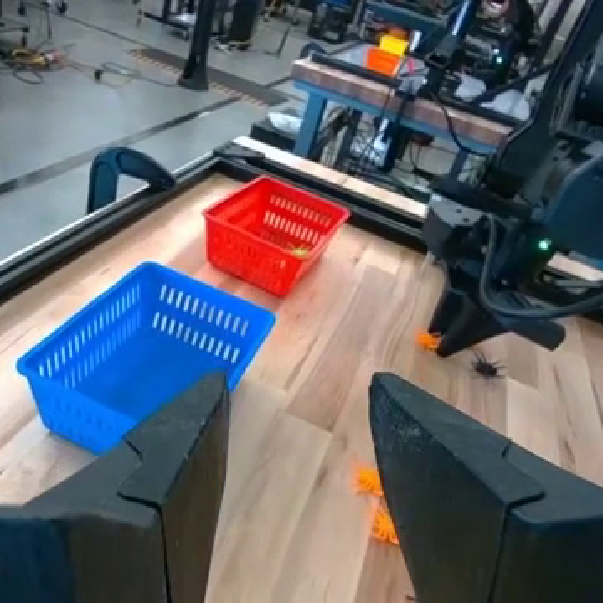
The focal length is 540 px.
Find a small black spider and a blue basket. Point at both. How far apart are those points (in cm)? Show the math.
Small black spider: pixel (489, 369), depth: about 52.0 cm
Blue basket: pixel (164, 332), depth: about 44.0 cm
Offset across the image: about 30.1 cm
Depth offset = 52.0 - 44.0 = 8.0 cm
Straight-line distance = sqrt(offset across the image^2 + depth offset^2) = sqrt(30.1^2 + 8.0^2) = 31.1 cm
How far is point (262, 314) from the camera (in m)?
0.41
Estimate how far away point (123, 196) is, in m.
0.60
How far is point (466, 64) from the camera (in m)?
1.66
